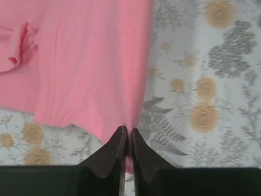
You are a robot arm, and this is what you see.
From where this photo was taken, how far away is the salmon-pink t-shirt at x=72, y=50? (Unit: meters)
Approximately 0.251 meters.
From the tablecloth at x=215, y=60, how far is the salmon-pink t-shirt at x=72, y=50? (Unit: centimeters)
~19.2 centimeters
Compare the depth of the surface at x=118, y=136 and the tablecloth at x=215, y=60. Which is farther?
The tablecloth at x=215, y=60 is the more distant one.
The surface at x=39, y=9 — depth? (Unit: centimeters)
Roughly 26.1 centimeters from the viewpoint.
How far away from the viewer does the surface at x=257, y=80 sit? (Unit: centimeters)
Around 27.7 centimeters.
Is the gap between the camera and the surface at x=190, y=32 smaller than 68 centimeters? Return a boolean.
true
